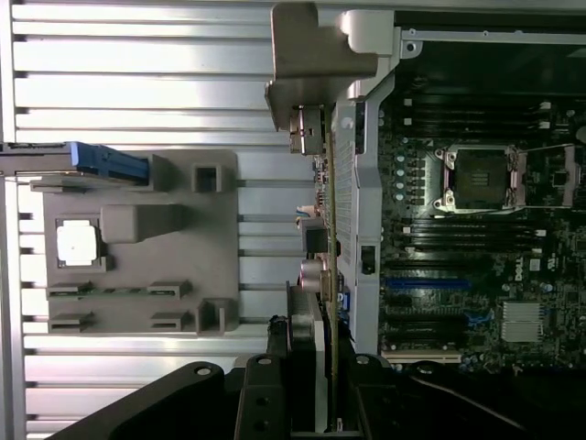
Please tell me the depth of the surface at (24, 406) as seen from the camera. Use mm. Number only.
426

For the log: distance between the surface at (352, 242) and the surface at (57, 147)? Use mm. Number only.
222

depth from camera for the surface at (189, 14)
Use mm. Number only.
399

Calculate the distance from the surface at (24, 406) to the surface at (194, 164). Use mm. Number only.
360

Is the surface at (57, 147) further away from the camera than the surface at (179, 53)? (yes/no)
No.

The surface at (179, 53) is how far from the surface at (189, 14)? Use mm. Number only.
45

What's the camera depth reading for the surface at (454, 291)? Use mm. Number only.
401

